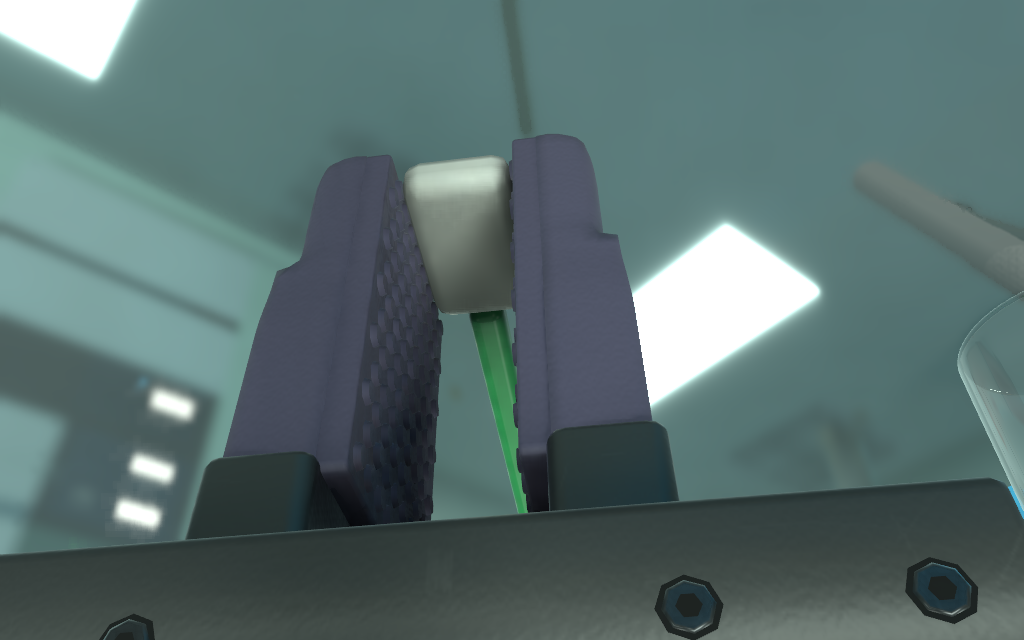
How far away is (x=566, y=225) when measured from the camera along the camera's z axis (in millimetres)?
101

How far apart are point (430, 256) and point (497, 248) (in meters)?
0.010

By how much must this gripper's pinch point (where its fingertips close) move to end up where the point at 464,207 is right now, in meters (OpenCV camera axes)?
(-0.001, -0.004, -0.012)

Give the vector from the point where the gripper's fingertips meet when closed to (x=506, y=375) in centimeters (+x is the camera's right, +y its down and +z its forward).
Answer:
(0.5, 2.2, 1.8)

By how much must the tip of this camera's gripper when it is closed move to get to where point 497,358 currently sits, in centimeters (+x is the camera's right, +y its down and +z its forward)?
(0.4, 1.8, 1.4)

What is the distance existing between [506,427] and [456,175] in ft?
0.195

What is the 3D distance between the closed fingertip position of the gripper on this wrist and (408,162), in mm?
110

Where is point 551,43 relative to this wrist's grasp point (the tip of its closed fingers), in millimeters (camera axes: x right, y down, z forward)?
(16, -56, 76)

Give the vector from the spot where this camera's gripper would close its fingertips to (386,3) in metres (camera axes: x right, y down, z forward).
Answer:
(-0.024, -0.063, 0.067)

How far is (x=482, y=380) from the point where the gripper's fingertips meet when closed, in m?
0.180

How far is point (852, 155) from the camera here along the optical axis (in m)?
0.234

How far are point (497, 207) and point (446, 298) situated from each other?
0.020m

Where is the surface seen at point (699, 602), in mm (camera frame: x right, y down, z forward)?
(14, 21, 61)

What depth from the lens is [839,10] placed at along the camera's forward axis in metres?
0.201

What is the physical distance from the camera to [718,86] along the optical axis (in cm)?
21.6

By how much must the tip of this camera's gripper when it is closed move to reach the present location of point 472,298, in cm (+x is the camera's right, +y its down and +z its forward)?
(0.0, 0.8, 0.2)

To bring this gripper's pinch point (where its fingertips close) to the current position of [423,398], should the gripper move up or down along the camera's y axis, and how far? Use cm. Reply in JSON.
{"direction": "down", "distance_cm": 2.3}

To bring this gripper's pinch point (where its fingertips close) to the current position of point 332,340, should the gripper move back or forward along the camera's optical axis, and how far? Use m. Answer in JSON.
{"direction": "back", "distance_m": 0.038}

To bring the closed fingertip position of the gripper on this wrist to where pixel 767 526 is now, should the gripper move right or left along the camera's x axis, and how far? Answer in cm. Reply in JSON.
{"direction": "right", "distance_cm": 2.6}

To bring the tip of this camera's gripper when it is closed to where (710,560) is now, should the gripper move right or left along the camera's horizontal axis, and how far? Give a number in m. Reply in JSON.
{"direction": "right", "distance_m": 0.021}
